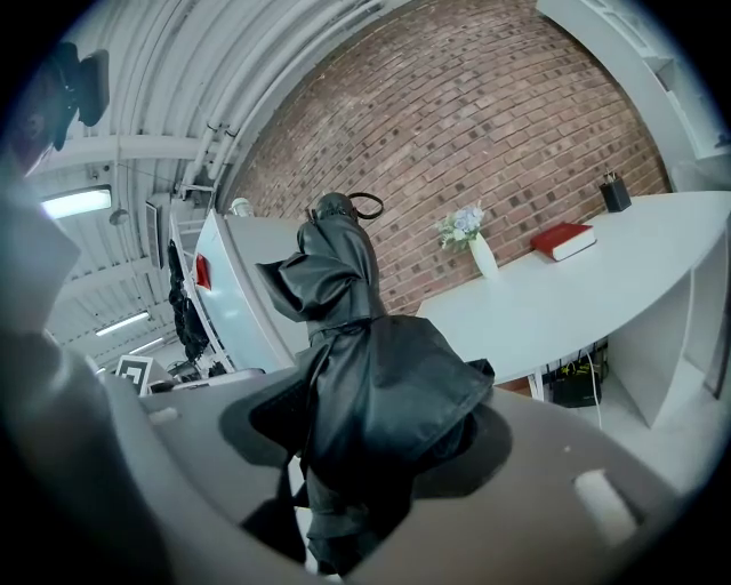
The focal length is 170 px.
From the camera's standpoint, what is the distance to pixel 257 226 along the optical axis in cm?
69.1

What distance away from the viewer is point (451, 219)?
616mm

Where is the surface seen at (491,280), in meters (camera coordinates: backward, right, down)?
(-0.607, 0.516, -0.033)

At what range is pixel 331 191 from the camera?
3.108 ft

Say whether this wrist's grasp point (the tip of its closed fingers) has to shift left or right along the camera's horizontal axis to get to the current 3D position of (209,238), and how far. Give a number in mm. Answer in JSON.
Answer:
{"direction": "left", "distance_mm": 620}

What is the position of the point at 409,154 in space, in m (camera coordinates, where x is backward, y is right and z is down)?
(-0.708, 0.221, -0.655)

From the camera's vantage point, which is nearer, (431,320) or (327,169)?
(431,320)

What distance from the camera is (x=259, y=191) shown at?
122.7 centimetres

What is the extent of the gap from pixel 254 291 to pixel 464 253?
90.5 cm

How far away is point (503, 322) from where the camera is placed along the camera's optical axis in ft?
1.157

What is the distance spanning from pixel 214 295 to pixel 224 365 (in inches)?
17.63

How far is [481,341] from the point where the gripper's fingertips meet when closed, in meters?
0.376

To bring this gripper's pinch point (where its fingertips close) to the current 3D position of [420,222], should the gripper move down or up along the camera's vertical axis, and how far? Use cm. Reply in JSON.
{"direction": "up", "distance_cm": 37.7}

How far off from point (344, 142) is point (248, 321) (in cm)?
104.6

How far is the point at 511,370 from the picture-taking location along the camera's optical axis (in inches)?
8.97

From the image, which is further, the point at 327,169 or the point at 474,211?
the point at 327,169

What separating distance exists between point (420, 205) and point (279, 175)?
1069 mm

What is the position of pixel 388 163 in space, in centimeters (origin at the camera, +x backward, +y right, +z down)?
(-76.4, 12.5, -63.5)

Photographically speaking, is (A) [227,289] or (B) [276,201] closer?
(A) [227,289]

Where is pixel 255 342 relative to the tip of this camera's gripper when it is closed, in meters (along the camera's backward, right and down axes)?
(-0.468, -0.404, 0.149)

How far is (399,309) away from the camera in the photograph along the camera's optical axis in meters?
0.972

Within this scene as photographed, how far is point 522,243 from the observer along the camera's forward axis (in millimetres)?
603

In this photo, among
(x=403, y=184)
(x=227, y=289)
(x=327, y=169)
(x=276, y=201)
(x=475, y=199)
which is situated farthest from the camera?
(x=276, y=201)

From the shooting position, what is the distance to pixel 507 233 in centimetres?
62.4

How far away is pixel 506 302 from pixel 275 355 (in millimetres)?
752

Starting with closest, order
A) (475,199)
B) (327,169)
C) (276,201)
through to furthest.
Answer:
(475,199)
(327,169)
(276,201)

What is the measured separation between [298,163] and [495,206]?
1.197m
